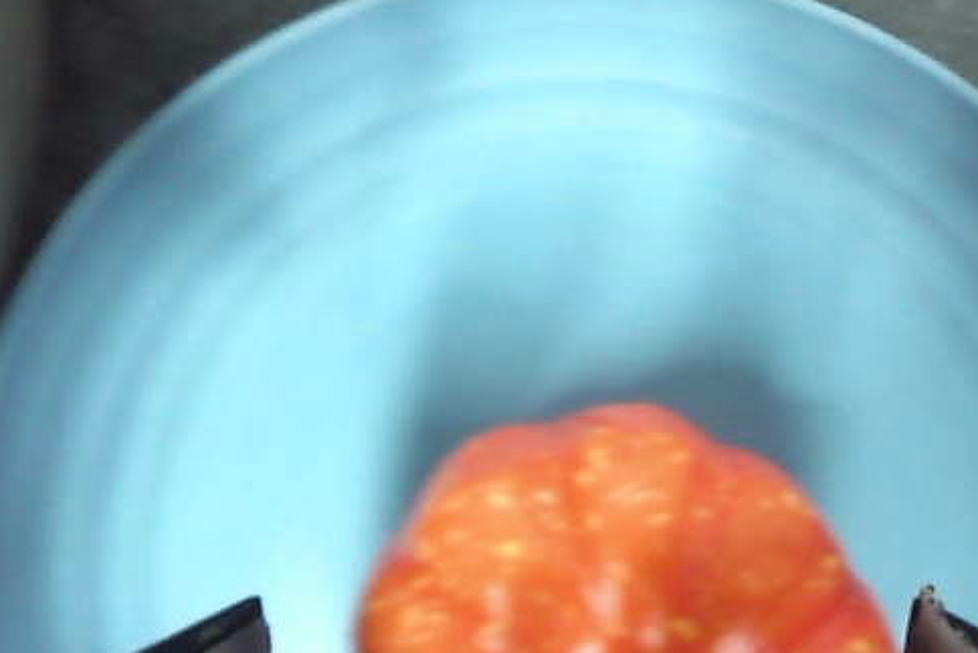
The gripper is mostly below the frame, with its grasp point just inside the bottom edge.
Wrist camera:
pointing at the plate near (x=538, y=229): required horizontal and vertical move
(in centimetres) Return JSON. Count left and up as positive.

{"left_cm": 0.9, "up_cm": 4.9}

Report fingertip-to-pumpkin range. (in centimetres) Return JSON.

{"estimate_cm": 2.7}

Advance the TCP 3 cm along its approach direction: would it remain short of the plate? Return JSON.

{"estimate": true}

